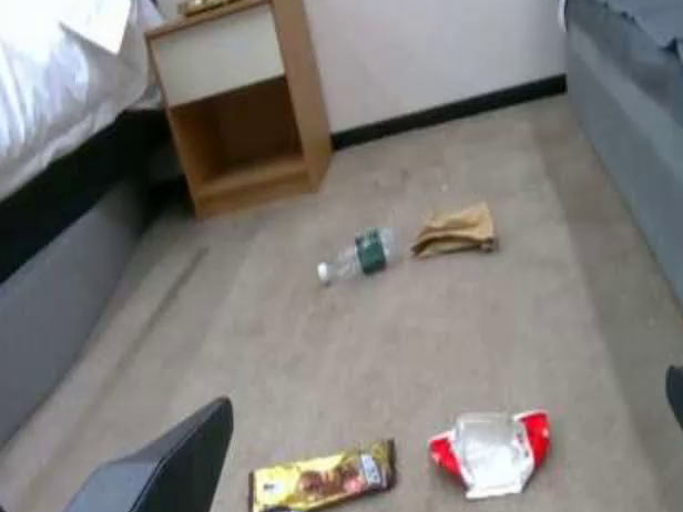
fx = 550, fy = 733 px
the gold wrapper tip-to-tip length	20.5 centimeters
the gold wrapper width estimate	6.5 centimeters
the green label observed depth	118.0 centimeters
the gold wrapper depth (from camera)	75.4 centimeters
